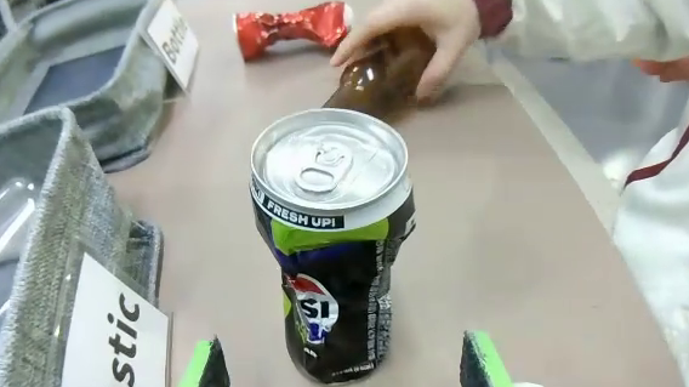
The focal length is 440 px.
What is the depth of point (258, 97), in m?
0.399
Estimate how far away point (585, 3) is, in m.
0.297
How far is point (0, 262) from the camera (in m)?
0.269
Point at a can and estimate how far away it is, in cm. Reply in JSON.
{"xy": [331, 188], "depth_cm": 13.9}
